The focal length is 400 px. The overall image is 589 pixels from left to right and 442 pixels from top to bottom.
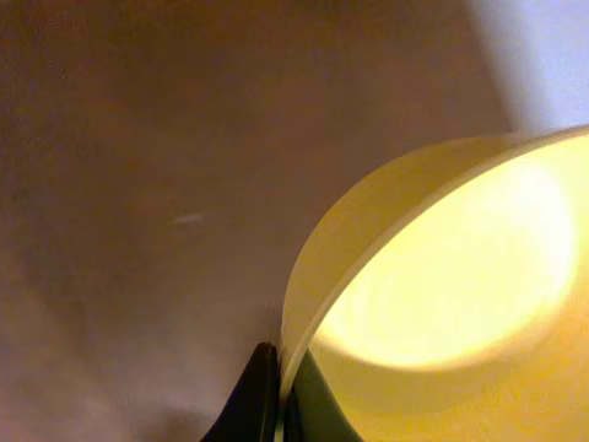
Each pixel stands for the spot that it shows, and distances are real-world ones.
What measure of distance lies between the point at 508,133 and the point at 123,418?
0.370 metres

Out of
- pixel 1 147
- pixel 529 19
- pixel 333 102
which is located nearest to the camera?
pixel 1 147

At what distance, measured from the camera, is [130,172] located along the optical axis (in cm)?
24.9

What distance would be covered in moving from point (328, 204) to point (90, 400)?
0.671 feet

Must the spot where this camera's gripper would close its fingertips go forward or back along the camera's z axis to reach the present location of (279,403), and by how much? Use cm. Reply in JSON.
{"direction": "back", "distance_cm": 2.4}

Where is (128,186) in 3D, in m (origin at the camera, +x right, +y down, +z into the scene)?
(-0.105, -0.022, 0.249)

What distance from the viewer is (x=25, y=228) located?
23.2cm

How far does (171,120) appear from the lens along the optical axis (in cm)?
25.5

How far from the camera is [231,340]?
10.85 inches

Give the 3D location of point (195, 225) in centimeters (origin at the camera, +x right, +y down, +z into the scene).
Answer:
(-6.6, 0.3, 26.4)

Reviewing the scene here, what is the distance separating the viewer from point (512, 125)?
0.346 metres

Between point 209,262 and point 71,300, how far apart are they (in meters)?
0.087

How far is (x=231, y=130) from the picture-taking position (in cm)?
26.9

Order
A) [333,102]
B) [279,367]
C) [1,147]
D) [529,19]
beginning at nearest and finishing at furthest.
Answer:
[279,367] → [1,147] → [333,102] → [529,19]

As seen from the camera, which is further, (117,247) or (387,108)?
(387,108)

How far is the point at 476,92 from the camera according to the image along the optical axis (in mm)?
333

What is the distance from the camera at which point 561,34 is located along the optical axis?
1.048 ft

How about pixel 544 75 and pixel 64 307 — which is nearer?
pixel 64 307

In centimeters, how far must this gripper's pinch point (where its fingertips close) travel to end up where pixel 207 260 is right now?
18.1

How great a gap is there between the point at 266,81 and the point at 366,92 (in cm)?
7.6

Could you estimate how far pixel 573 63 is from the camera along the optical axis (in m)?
0.322

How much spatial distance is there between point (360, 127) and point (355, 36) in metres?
0.067

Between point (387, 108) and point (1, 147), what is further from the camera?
point (387, 108)

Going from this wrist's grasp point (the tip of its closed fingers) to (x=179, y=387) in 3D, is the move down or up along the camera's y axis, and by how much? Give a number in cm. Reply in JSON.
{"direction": "down", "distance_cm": 7.8}

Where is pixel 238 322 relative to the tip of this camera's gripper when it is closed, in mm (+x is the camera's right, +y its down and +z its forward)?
(-36, 36, 181)

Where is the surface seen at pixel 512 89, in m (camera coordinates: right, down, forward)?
(0.188, -0.114, 0.346)

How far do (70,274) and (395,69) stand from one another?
27.0 centimetres
